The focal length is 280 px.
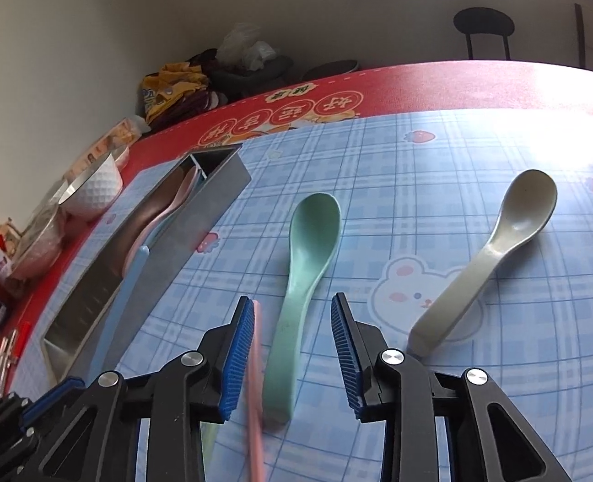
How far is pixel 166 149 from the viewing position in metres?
0.510

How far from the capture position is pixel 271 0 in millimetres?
848

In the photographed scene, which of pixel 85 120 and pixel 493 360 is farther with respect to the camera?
pixel 85 120

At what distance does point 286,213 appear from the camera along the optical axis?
9.14 inches

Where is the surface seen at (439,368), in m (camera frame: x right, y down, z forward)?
(0.069, 0.062, 0.115)

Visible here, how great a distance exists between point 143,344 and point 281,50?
4.033 ft

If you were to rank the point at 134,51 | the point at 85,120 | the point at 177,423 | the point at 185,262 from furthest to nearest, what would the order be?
the point at 134,51, the point at 85,120, the point at 185,262, the point at 177,423

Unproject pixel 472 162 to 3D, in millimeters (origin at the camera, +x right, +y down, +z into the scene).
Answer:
(145, -64, 194)

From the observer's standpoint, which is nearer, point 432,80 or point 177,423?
point 177,423

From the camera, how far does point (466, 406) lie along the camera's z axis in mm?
55

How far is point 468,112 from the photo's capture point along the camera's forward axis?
24.1 centimetres

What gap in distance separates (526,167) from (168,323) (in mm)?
314

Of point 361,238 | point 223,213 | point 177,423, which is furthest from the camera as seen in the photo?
point 223,213

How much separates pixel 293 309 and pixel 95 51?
1.125 meters

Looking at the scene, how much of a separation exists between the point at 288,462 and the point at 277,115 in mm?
417

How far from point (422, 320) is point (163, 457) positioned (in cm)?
11.9

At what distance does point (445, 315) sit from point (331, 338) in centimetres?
6.3

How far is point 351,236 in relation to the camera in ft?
0.626

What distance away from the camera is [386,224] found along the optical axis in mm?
187

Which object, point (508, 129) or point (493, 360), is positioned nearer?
point (493, 360)

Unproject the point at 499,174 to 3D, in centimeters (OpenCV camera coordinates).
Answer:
(15.9, -5.1, 17.4)

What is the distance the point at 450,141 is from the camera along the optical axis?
220 millimetres

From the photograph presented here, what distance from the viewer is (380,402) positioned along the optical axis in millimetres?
62
